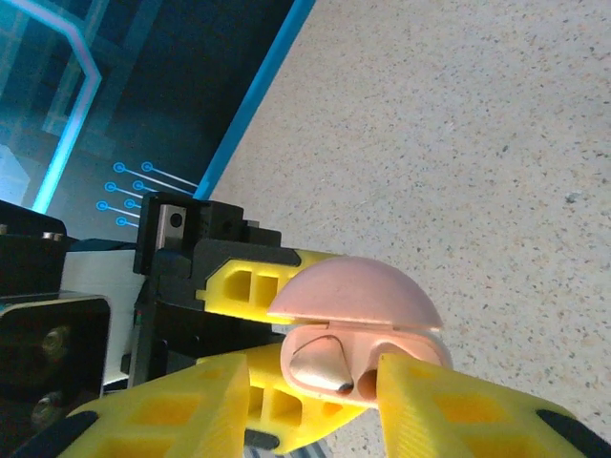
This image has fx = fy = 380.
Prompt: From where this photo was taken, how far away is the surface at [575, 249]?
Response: Around 24.3 cm

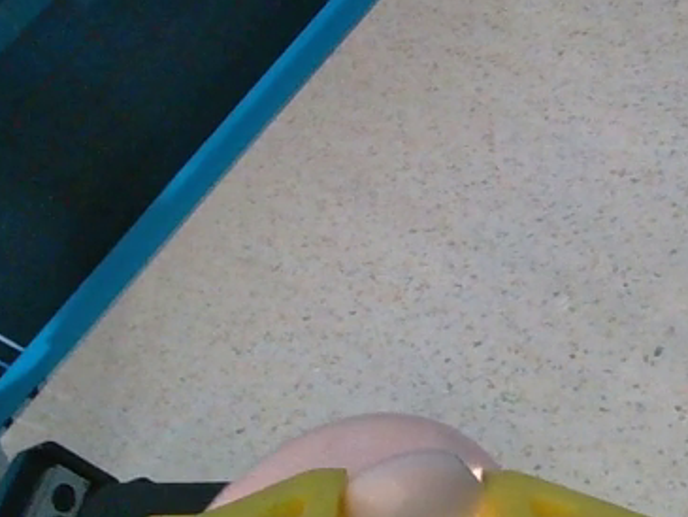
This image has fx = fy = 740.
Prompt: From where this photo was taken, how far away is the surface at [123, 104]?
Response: Around 64.6 cm

